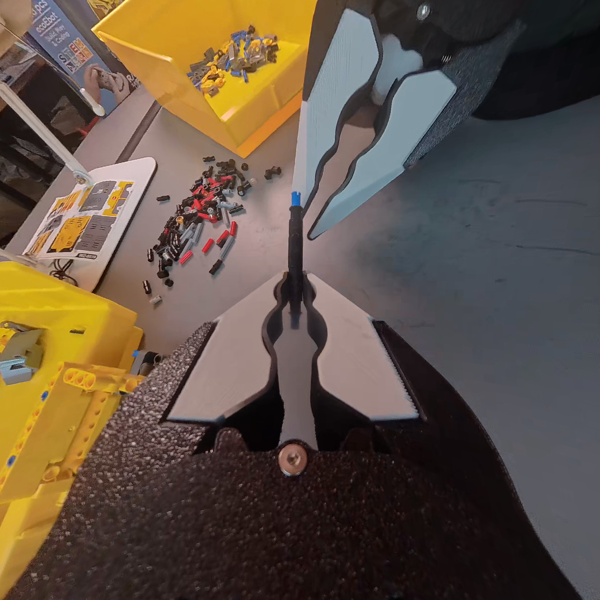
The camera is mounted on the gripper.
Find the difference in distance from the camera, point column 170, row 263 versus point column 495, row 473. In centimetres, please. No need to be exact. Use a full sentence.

Along the viewing axis, point column 170, row 263 lies beyond point column 495, row 473 by 20 cm.

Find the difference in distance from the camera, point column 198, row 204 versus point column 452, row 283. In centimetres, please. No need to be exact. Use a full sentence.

Along the viewing axis, point column 198, row 204 lies beyond point column 452, row 283 by 11 cm.

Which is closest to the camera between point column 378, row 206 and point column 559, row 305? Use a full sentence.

Comparing how far point column 378, row 206 and point column 559, row 305 are from the camera, the nearer is point column 559, row 305.

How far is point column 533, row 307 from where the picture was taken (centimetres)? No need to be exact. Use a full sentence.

Relative to the camera, point column 533, row 307 sits at a depth of 15 cm.

